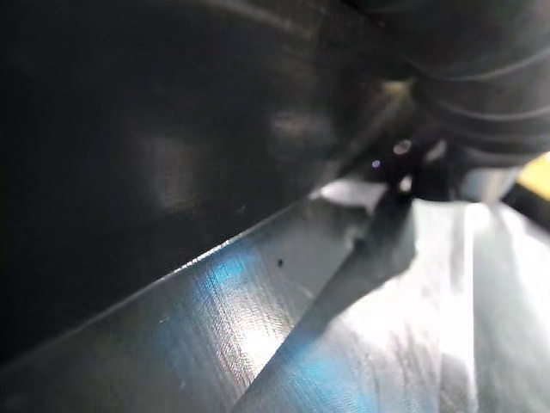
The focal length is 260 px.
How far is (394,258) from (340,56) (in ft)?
0.22

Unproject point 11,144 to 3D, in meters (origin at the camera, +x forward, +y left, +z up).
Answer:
(0.033, 0.035, 0.009)

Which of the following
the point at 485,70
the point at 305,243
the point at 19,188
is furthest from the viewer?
the point at 305,243

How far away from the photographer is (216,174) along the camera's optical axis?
0.06m

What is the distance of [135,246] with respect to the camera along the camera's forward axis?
0.181 ft

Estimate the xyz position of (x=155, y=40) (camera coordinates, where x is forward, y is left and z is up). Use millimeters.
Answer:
(39, 19, 26)

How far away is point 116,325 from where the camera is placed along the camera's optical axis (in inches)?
2.13

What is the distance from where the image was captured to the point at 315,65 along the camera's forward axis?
64 millimetres

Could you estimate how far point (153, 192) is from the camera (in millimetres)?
51

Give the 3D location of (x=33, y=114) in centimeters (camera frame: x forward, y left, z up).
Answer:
(3.3, 3.2, 1.3)

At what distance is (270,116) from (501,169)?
0.07 meters

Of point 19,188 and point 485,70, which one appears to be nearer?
point 19,188

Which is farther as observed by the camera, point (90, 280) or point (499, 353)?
point (499, 353)

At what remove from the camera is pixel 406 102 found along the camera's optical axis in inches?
4.03

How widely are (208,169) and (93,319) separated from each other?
4.0 centimetres

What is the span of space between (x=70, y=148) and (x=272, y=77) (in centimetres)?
4.1

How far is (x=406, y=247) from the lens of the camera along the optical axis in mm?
98

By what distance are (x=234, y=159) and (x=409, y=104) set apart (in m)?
0.08

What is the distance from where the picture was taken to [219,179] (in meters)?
0.06

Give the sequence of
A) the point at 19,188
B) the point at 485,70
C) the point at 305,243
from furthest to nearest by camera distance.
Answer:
the point at 305,243 > the point at 485,70 > the point at 19,188

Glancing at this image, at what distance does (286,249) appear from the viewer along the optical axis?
0.08m

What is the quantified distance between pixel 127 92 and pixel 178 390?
0.05 metres

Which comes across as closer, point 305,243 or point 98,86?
point 98,86
